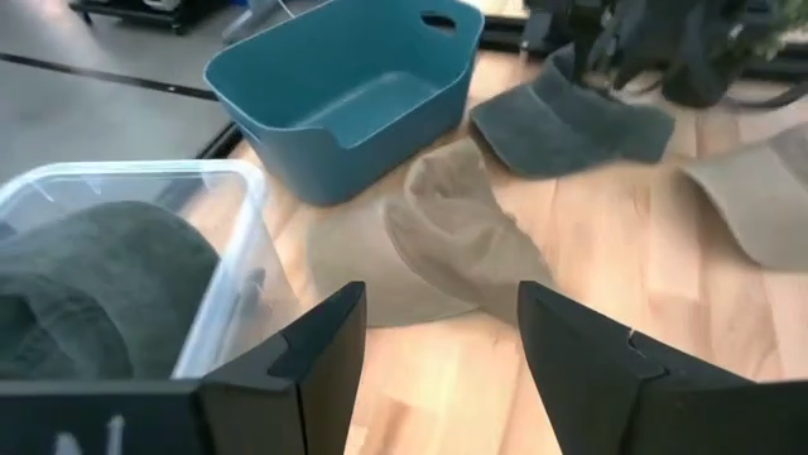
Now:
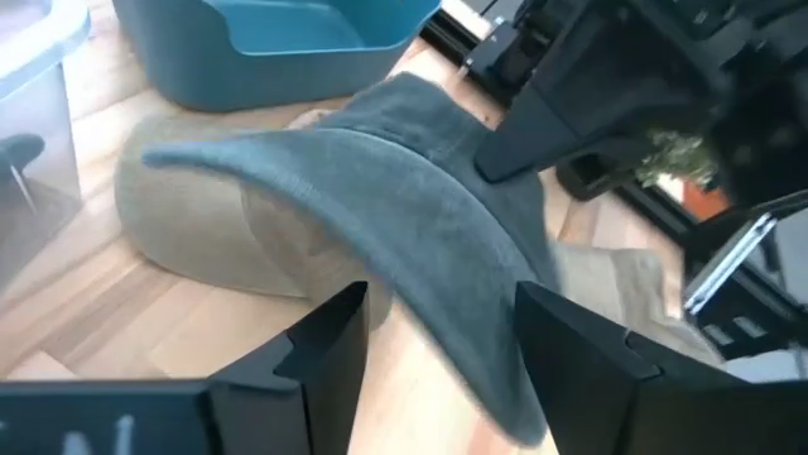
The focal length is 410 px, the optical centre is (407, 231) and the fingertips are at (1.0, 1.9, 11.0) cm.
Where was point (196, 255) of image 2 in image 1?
[390, 308]
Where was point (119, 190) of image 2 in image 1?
[316, 283]
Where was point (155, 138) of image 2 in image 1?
[322, 236]
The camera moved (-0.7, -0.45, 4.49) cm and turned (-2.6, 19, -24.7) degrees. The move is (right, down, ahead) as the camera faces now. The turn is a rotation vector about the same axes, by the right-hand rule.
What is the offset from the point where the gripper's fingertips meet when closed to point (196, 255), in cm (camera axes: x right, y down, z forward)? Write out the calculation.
In image 1: (390, 308)
Lens distortion: small, but the parallax is too slight for a reliable depth
Estimated depth ≈ 27.3 cm
Right of the camera ≈ -14.2 cm
Down from the camera ≈ 1.6 cm
Offset = (right, down, depth) - fingertips = (-14.2, 1.6, 27.3) - (1.0, 1.9, 11.0) = (-15.2, -0.3, 16.3) cm
Between the fingers? no
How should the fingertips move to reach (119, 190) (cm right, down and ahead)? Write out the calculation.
In image 1: (316, 283)
Lens distortion: small, but the parallax is too slight for a reliable depth
Estimated depth ≈ 25.5 cm
Right of the camera ≈ -18.1 cm
Down from the camera ≈ -2.6 cm
Offset = (right, down, depth) - fingertips = (-18.1, -2.6, 25.5) - (1.0, 1.9, 11.0) = (-19.1, -4.5, 14.5) cm
Between the fingers? no
